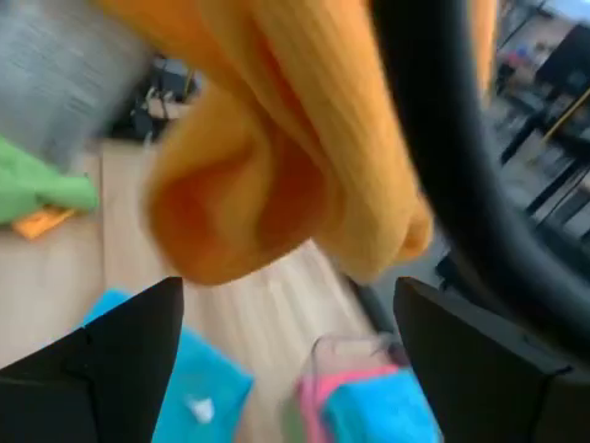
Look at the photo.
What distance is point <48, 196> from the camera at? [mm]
461mm or so.
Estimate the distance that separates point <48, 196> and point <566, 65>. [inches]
Estimated: 119.1in.
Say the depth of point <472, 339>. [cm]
Looks like 7.9cm.
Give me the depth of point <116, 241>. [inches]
Depth: 20.4in.
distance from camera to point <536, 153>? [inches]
Roughly 106.3in from the viewpoint.
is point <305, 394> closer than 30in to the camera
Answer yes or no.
Yes
